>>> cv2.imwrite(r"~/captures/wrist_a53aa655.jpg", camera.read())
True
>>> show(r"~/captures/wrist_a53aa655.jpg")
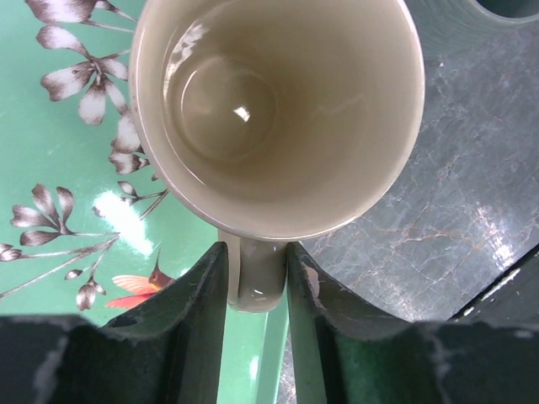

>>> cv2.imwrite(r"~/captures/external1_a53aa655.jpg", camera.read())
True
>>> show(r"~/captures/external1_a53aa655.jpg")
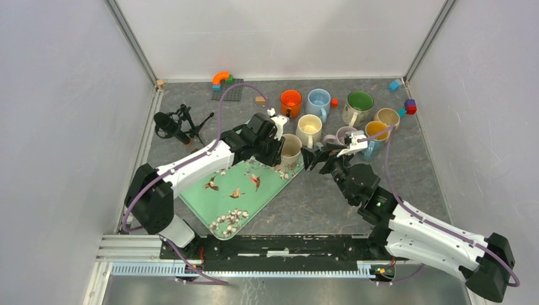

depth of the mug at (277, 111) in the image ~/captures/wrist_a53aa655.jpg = 0.162 m
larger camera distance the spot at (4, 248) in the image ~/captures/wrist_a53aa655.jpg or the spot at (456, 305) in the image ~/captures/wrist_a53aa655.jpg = the spot at (456, 305) in the image ~/captures/wrist_a53aa655.jpg
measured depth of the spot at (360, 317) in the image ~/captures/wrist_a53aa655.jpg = 0.075 m
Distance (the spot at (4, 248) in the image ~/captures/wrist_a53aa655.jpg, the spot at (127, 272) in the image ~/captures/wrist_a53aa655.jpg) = 0.076 m
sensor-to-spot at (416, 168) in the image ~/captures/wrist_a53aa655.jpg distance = 0.289 m
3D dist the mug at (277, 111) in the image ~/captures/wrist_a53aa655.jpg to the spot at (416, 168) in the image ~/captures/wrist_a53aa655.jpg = 0.170 m
